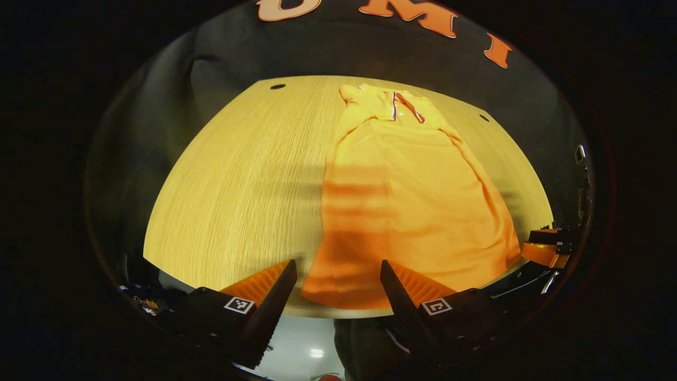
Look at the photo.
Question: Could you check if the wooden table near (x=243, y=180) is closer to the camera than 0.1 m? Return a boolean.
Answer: False

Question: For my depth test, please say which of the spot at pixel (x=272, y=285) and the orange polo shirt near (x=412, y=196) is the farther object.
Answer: orange polo shirt near (x=412, y=196)

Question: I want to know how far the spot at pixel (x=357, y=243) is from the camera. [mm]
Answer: 179

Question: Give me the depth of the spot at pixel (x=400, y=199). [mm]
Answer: 214

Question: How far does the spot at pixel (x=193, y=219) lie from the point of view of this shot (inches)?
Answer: 7.2

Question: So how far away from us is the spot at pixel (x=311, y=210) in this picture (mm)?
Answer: 204

